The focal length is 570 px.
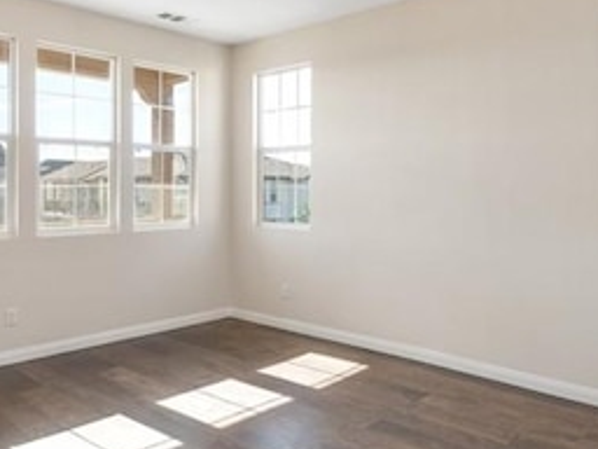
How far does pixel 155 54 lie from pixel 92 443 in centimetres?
330

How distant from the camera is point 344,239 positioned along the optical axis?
15.5ft

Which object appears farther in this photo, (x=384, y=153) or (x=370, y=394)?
(x=384, y=153)

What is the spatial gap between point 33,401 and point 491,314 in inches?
116

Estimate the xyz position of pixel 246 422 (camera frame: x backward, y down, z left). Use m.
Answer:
(-3.16, 1.05, 0.31)

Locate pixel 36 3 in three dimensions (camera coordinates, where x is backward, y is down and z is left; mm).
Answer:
(-4041, -1668, 1985)

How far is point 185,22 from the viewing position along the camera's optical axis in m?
4.72

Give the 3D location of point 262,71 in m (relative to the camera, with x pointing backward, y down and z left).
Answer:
(-5.27, -1.46, 0.37)

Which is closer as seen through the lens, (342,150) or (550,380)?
(550,380)

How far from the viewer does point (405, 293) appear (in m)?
4.38

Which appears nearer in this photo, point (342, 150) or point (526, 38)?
point (526, 38)

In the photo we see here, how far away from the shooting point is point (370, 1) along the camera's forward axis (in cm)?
430

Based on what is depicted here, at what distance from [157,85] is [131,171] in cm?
85

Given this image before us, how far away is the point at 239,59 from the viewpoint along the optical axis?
5468 millimetres

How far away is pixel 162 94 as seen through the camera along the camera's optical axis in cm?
505

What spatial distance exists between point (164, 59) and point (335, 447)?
3.57 meters

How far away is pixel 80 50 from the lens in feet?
14.3

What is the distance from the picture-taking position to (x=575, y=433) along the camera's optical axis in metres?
3.15

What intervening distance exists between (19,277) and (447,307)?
3085 mm

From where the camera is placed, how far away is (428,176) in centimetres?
421

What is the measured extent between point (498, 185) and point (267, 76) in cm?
245
